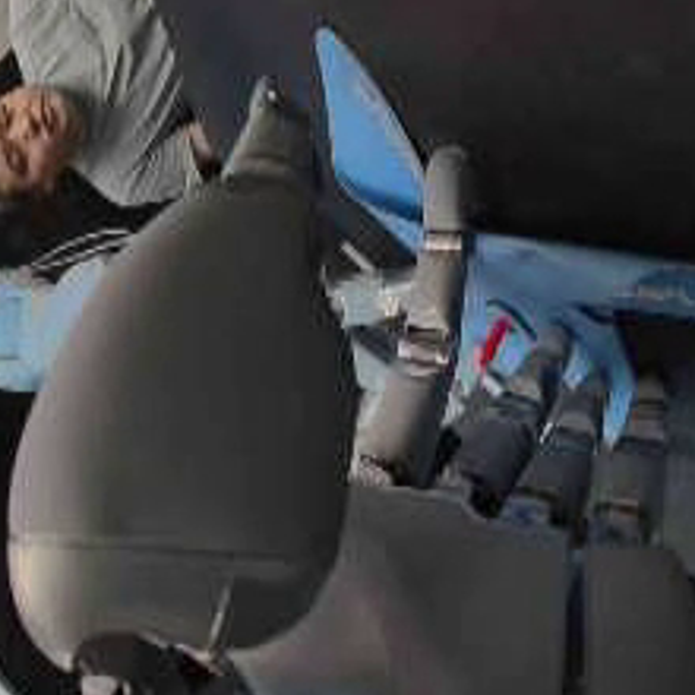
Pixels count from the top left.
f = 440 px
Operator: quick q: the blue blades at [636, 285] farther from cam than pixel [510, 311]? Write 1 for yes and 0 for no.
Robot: 0
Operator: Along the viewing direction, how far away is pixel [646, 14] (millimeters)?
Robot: 61mm
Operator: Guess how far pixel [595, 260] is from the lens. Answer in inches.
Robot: 4.5in
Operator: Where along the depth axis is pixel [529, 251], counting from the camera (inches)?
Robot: 5.4in
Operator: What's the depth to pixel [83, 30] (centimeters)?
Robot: 54.3cm
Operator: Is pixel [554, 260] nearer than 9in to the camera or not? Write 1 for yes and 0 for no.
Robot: 1
